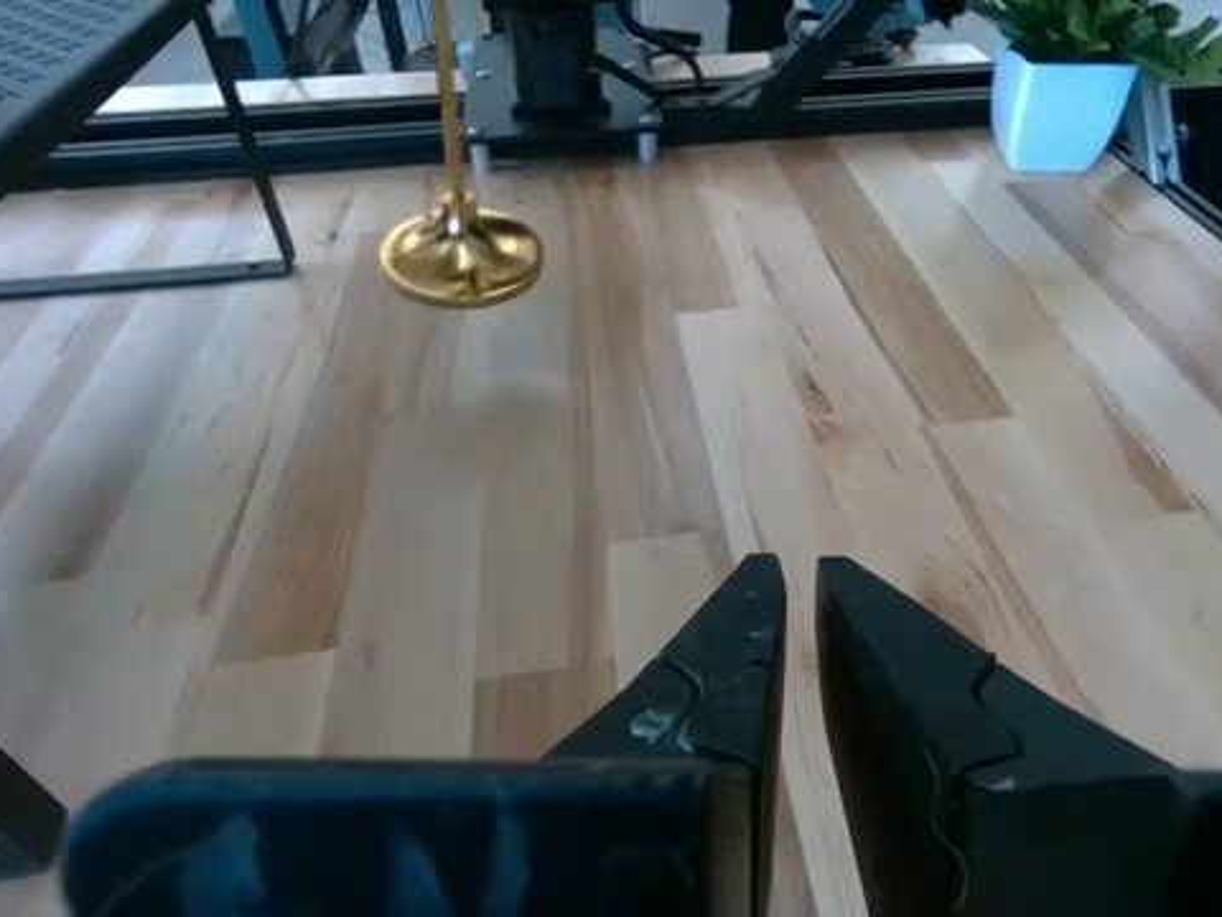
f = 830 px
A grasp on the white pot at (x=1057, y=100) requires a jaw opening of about 7 centimeters.
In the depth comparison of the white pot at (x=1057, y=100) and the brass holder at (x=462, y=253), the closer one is the brass holder.
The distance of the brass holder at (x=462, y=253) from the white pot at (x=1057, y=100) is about 35 centimeters.
